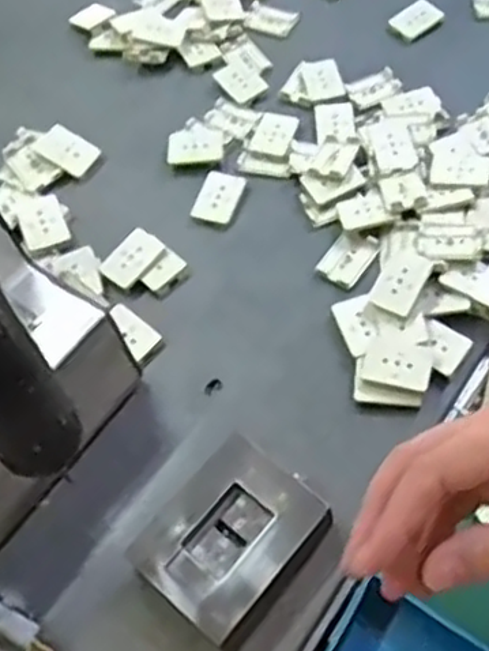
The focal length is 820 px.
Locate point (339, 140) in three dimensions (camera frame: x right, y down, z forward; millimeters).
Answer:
(64, -124, 539)

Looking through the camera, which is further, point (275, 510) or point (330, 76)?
point (330, 76)

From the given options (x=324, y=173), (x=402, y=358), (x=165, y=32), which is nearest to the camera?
(x=402, y=358)

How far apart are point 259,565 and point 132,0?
45.5 centimetres

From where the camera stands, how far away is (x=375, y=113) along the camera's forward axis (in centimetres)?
55.3

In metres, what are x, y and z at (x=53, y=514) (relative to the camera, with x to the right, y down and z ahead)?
(-0.098, 0.096, 0.457)

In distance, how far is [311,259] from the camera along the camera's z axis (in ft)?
1.66

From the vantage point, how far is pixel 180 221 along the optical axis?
53.4 cm

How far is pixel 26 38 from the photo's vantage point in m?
0.65

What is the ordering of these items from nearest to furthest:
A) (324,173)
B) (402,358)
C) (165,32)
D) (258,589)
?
1. (258,589)
2. (402,358)
3. (324,173)
4. (165,32)

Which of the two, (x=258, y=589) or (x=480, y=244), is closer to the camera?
(x=258, y=589)

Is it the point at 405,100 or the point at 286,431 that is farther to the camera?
the point at 405,100

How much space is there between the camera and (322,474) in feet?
1.48

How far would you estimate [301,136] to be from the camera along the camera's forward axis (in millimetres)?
560

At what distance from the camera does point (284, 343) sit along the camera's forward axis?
0.48 m

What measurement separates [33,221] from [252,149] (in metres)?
0.15

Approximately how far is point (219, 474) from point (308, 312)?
0.361 ft

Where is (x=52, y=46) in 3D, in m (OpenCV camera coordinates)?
(-0.149, -0.217, 0.636)

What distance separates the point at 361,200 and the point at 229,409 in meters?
0.16

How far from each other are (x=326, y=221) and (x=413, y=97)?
0.12 meters

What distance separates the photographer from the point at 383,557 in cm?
30.8

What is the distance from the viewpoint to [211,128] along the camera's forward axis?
566mm

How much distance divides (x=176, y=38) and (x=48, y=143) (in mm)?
126
